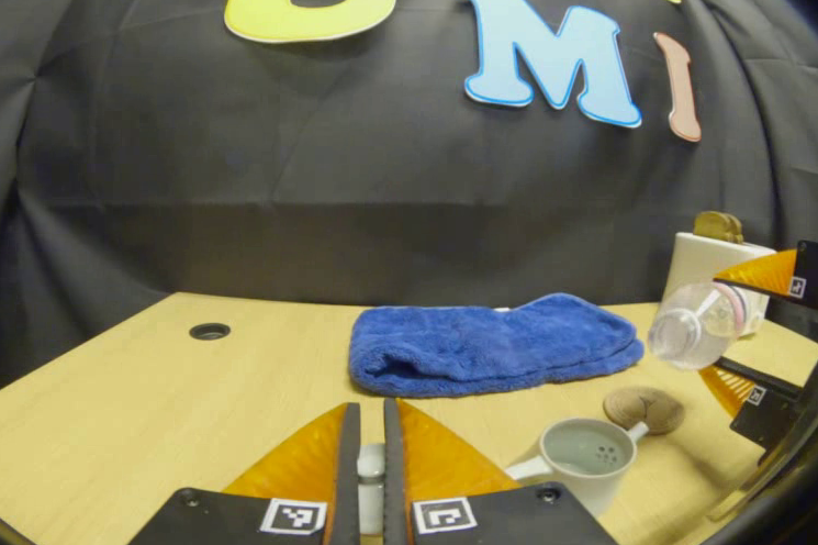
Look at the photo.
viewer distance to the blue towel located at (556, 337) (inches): 14.7
